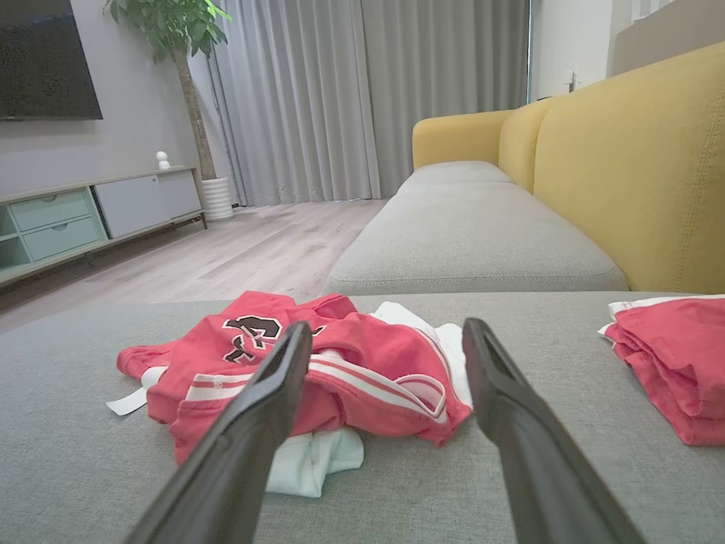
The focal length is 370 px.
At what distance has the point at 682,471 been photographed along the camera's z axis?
19.7 cm

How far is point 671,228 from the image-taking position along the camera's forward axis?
1.795ft

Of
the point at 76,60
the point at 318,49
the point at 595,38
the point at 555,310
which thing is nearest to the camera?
the point at 555,310

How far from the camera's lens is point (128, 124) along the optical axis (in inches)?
113.01

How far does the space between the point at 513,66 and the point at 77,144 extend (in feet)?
10.96

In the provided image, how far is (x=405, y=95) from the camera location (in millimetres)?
3493

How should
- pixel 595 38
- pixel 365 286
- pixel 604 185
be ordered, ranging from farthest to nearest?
pixel 595 38
pixel 604 185
pixel 365 286

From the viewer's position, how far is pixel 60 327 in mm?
526

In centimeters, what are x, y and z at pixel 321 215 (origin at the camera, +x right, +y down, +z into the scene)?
(-34.2, -46.7, 318.9)

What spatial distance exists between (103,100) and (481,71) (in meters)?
2.93

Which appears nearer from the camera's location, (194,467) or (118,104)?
(194,467)

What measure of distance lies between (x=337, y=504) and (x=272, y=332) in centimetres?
16.0

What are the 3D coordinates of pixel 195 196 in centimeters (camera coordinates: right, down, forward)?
(-130.4, -59.1, 304.1)

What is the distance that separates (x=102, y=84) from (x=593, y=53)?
9.885 feet

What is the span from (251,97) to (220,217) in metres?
1.29

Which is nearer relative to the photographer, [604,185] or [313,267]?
[604,185]

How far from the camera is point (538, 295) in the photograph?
45.3cm

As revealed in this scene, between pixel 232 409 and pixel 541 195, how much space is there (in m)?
1.54

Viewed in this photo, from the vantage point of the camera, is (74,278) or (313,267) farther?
(74,278)

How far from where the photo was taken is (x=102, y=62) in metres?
2.69

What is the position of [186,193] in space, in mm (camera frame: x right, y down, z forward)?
(-1328, -594, 2939)

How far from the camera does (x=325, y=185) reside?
3.89 m

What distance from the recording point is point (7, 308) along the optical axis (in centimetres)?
181.0
